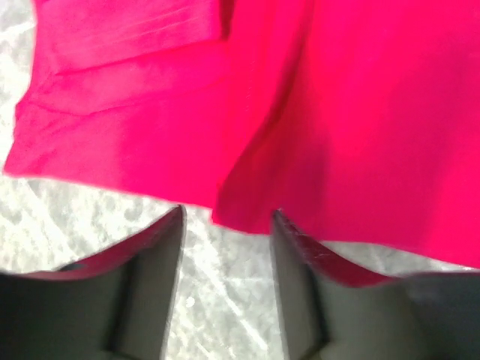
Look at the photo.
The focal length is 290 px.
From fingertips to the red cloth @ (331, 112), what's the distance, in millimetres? 88 millimetres
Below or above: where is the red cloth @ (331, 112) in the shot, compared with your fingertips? above
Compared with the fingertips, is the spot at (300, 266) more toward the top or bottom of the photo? bottom
